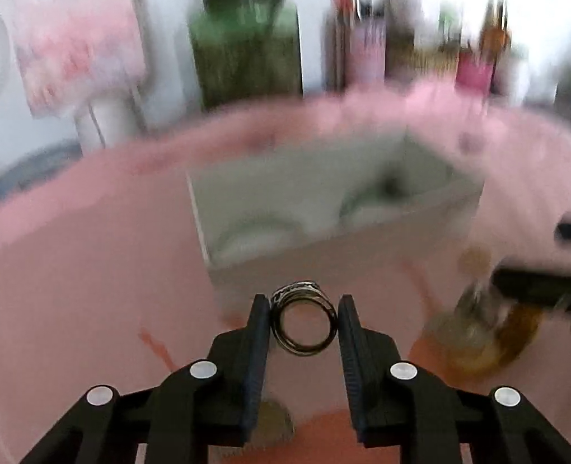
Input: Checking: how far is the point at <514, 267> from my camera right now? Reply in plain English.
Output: Looking through the camera, the point at <514, 267> is about 12.0 centimeters away.
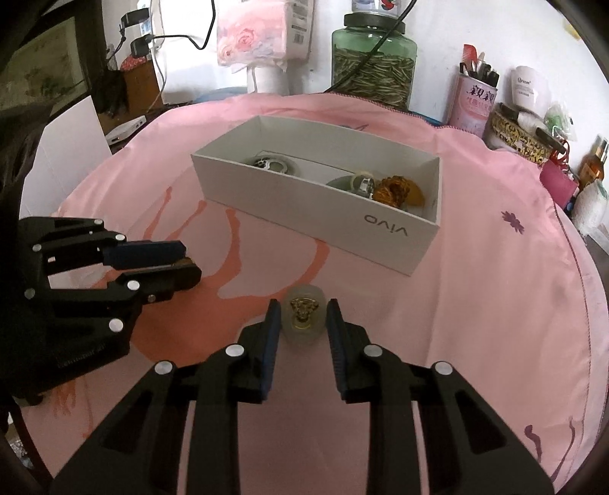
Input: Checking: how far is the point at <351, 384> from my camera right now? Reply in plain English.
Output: Looking through the camera, the point at <351, 384> is about 6.6 centimeters away.
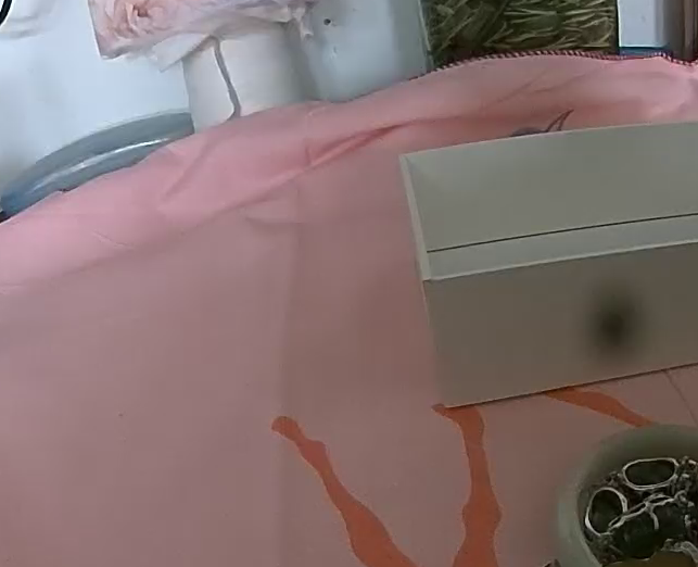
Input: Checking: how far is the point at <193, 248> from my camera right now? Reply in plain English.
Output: Looking through the camera, the point at <193, 248> is about 32.3 centimeters away.
